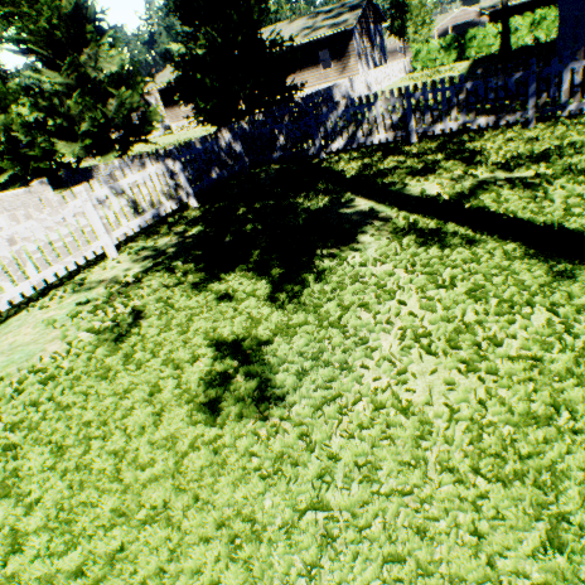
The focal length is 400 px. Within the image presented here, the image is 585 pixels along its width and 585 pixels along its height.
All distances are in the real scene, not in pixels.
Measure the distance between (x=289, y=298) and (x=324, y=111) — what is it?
7.77 m

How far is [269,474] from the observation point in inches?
106

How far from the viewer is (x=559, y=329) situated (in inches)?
119

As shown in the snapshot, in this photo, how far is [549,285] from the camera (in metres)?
3.47

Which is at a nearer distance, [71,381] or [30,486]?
[30,486]

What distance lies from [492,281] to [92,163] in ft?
118

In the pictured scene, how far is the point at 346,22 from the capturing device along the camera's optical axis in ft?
96.3

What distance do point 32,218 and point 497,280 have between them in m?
6.98

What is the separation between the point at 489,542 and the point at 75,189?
7885 mm

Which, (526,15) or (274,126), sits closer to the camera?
(274,126)

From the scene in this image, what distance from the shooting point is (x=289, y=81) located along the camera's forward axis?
33.7 metres

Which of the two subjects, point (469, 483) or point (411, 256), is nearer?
point (469, 483)

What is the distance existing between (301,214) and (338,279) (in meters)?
2.75

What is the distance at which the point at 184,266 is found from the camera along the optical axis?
666 centimetres

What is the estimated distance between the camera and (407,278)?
4288mm

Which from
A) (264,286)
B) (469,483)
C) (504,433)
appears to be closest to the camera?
(469,483)

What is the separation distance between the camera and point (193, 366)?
4.01m

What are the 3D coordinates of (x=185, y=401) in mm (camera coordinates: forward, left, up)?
(3604, 902, -930)

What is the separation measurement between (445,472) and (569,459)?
688mm

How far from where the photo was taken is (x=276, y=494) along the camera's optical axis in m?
2.58

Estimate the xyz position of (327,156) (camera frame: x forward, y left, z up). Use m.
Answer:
(11.30, -1.03, 3.89)

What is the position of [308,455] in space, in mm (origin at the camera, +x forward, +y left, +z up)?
(2747, -118, -1083)

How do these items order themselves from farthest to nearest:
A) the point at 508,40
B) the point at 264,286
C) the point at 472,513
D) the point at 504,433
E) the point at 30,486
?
the point at 508,40 > the point at 264,286 > the point at 30,486 > the point at 504,433 > the point at 472,513
